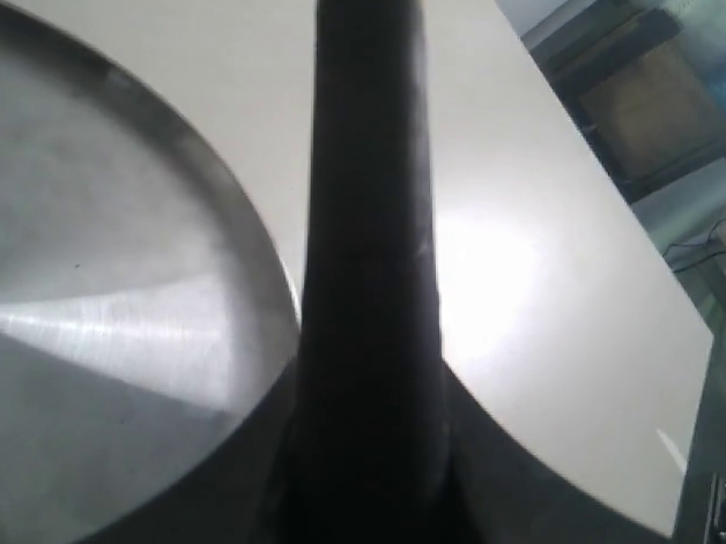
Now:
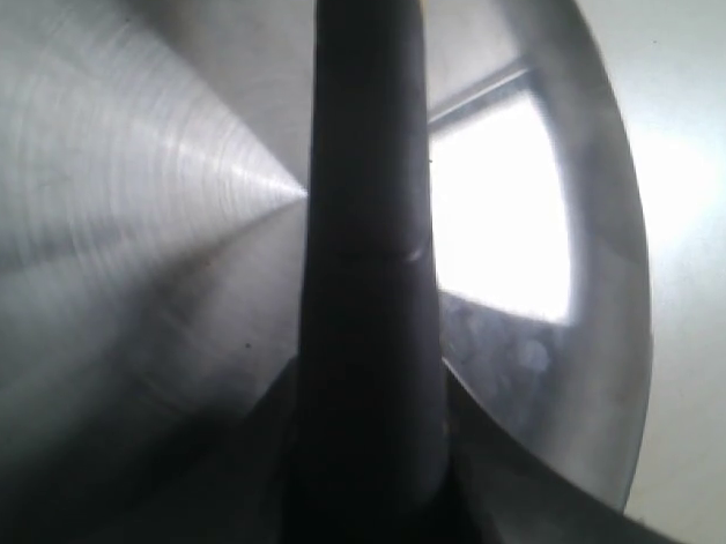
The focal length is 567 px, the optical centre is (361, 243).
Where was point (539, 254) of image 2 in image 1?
[199, 325]
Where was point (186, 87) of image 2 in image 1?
out of view
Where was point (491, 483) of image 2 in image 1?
on the gripper
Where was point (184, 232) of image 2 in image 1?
out of view
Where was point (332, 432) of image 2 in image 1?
on the gripper
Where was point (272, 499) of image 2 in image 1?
on the gripper
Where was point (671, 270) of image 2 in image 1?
hidden
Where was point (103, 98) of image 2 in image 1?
out of view
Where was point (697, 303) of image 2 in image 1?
hidden
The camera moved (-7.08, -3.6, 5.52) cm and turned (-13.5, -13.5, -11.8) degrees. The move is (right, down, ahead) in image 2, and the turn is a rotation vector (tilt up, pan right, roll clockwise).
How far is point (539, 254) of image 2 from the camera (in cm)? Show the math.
In image 1: (199, 325)
Lens distortion: small
Without the rotation = (199, 325) rotated by (13.5, 13.5, 11.8) degrees = (337, 170)
Parallax in x = 337 - 539 = -202 px
Pixels from centre = 337 - 361 = -24 px
Depth = (focal length * move right - pixels from centre * move ahead) / parallax = (567 * (-7.08) - (-24) * 5.52) / (-202) = (-4014.36 - (-132.48)) / (-202) = -3881.88 / (-202) = 19.2 cm
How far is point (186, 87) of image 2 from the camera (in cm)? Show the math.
In image 1: out of view, so can't triangulate
Estimated depth: about 13.2 cm
